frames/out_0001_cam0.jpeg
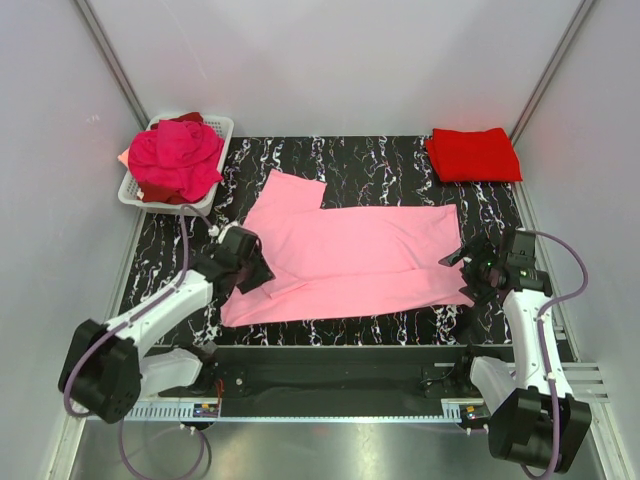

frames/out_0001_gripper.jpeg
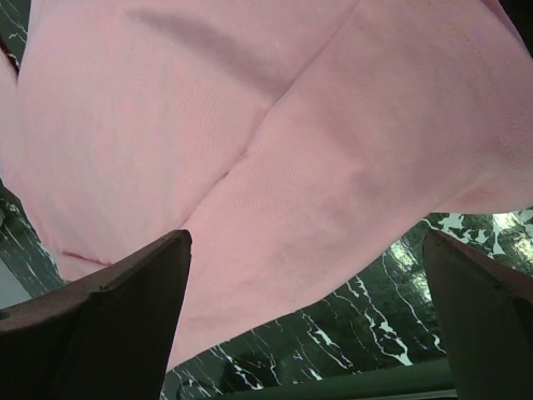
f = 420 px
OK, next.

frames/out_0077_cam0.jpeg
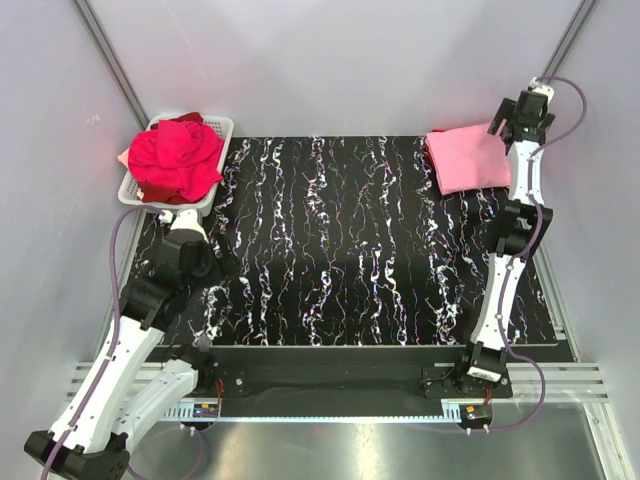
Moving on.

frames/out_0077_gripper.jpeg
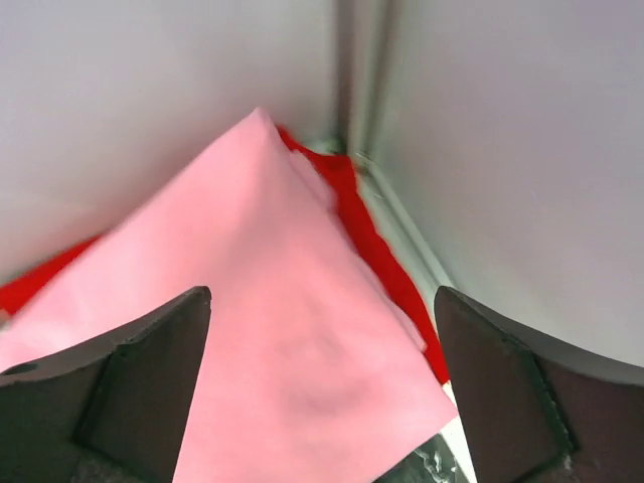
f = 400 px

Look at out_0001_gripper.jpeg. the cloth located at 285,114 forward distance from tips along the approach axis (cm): 10.8
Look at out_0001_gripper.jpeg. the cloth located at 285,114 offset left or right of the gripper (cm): left: 1.3
